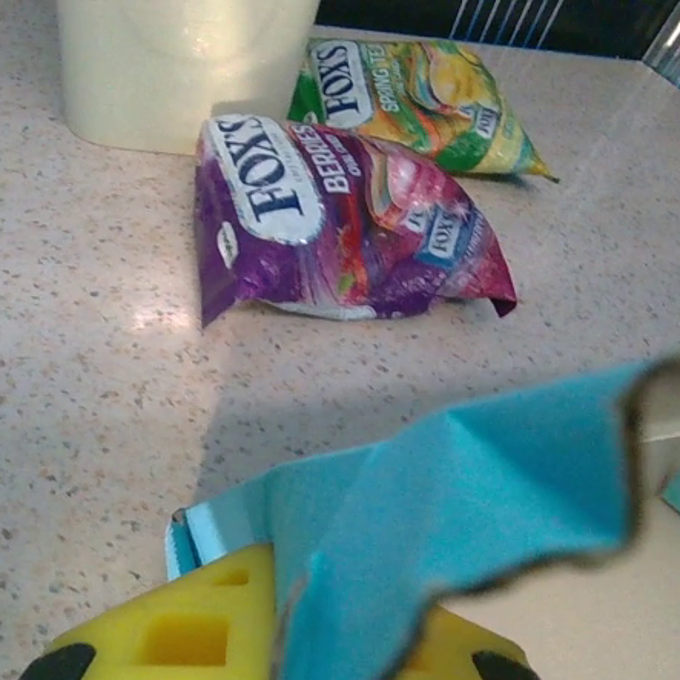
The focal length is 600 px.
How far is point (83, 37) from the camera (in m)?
0.27
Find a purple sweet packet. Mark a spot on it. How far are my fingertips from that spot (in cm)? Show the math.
Where the fingertips would meet: at (282, 587), depth ~ 9.3 cm
Purple sweet packet: at (333, 223), depth ~ 24.3 cm
Forward = object depth - fingertip depth = 24.3 - 9.3 = 15.0 cm
Right of the fingertips ~ 2.3 cm
Down from the fingertips ~ -9.3 cm
Distance = sqrt(forward**2 + right**2 + down**2) = sqrt(15.0**2 + 2.3**2 + (-9.3)**2) = 17.8 cm
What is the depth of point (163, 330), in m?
0.24
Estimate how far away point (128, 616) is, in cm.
7.0
